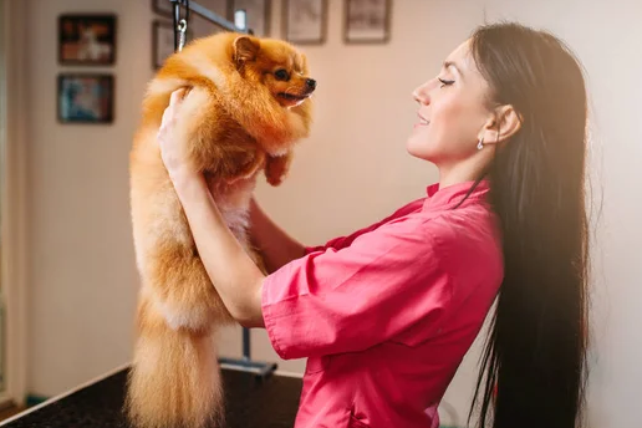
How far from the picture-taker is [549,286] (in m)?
1.04

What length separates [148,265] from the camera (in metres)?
1.02

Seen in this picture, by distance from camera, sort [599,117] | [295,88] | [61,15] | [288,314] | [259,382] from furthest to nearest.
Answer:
[61,15], [599,117], [259,382], [295,88], [288,314]

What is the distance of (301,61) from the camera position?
1.15 metres

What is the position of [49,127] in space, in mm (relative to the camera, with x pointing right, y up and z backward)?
(-1317, 419, -2973)

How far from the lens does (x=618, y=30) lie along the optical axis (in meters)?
2.27

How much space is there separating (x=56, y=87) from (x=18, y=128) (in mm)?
276

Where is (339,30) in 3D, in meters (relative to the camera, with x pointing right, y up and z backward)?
(0.08, 0.79, -2.68)

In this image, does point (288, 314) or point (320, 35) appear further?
point (320, 35)

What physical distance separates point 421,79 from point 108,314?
1.85 m

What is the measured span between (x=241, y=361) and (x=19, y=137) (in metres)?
1.78

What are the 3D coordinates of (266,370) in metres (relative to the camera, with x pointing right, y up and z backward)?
(-0.17, -0.48, -1.88)

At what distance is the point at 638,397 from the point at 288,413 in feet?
4.94

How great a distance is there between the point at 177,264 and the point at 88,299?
224cm

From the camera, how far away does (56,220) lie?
3011 millimetres

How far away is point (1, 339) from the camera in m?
3.00

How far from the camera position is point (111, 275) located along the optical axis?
2.98 meters

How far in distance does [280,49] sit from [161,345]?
0.56 meters

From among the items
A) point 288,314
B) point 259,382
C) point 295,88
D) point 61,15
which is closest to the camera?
point 288,314

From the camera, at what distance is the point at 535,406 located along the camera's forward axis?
1.13m

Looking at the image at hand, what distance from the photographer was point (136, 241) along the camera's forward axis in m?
1.05

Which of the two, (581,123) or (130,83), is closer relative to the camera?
(581,123)

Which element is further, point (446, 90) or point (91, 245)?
point (91, 245)
